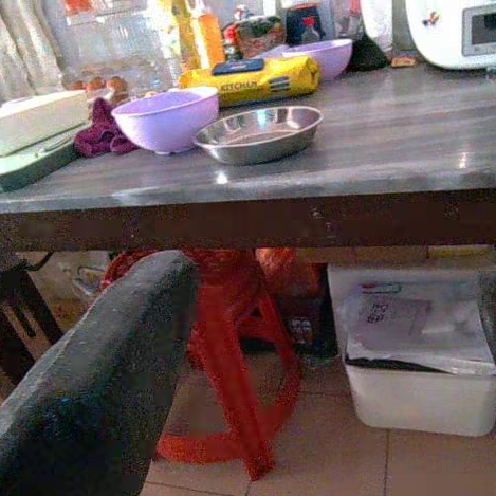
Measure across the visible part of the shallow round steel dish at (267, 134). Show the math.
Physical size ~ 13.2 cm
Opposite edges: (203, 148), (319, 123)
Size in pixels = sqrt((319 - 203)**2 + (148 - 123)**2) = 119 px
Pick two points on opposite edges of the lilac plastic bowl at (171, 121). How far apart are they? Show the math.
Physical size ~ 12.4 cm
Opposite edges: (125, 134), (218, 110)
Size in pixels = sqrt((218 - 125)**2 + (134 - 110)**2) = 96 px
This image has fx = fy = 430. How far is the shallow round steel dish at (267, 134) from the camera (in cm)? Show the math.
Depth = focal length * physical size / size in pixels = 430 * 13.2 / 119 = 47.7 cm
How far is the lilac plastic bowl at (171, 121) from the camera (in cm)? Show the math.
Depth = focal length * physical size / size in pixels = 430 * 12.4 / 96 = 55.5 cm
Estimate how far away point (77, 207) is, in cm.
50.3
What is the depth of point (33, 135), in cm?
66.5
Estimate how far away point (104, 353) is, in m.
0.06
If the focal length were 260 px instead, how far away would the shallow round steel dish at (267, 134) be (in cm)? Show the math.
Depth = focal length * physical size / size in pixels = 260 * 13.2 / 119 = 28.8 cm
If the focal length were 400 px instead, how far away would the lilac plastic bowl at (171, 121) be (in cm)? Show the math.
Depth = focal length * physical size / size in pixels = 400 * 12.4 / 96 = 51.7 cm
